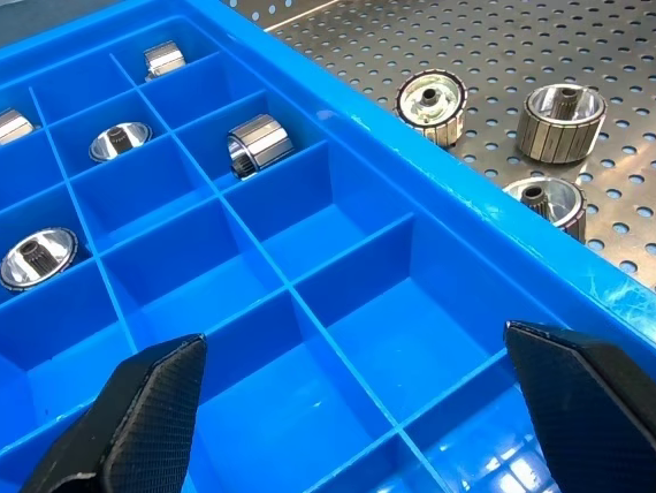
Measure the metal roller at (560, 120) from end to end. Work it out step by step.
True size: about 4.8 cm
Opposite edges: (548, 162), (572, 84)
Size in pixels = sqrt((572 - 548)^2 + (162 - 84)^2) = 82 px
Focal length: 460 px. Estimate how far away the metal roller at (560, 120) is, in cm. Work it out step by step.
Distance = focal length * true size / size in pixels = 460 * 4.8 / 82 = 26.9 cm
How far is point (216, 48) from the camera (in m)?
0.254
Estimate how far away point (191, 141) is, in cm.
23.5
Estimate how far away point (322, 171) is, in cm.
21.9
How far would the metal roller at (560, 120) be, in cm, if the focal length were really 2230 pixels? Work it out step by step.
Distance = focal length * true size / size in pixels = 2230 * 4.8 / 82 = 130.5 cm
